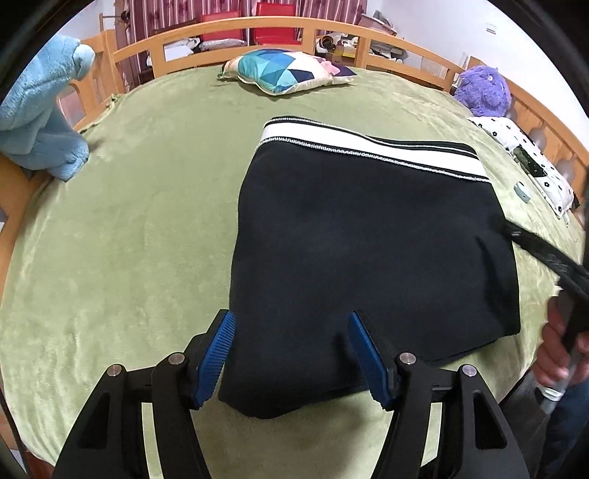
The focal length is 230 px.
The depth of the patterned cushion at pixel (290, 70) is 43.5 centimetres.
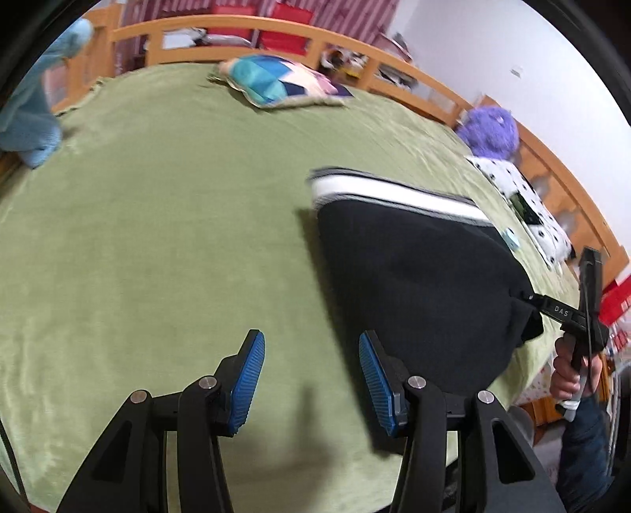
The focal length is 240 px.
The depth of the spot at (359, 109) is 68.0 centimetres.
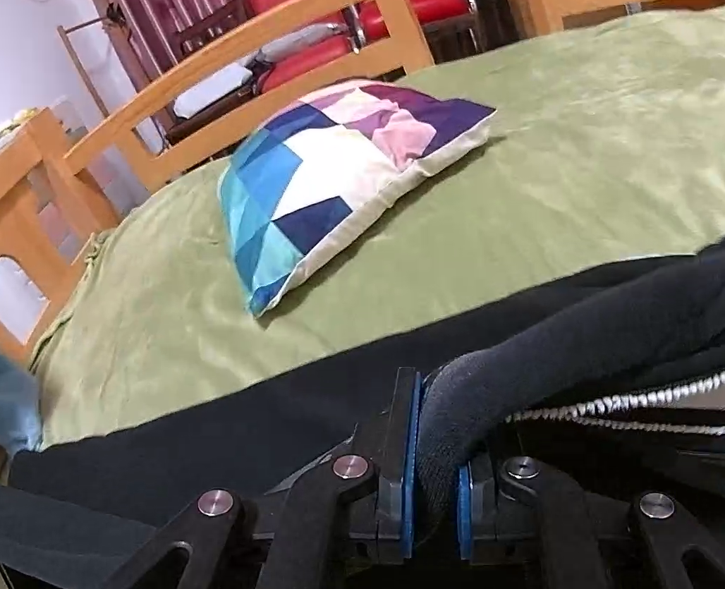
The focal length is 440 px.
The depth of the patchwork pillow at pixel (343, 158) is 46.0 centimetres.
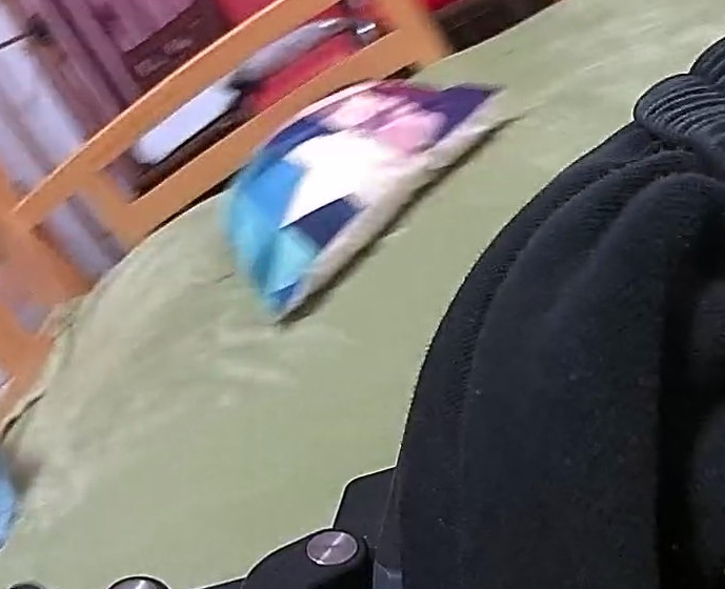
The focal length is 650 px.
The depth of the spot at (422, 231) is 65.9 centimetres.
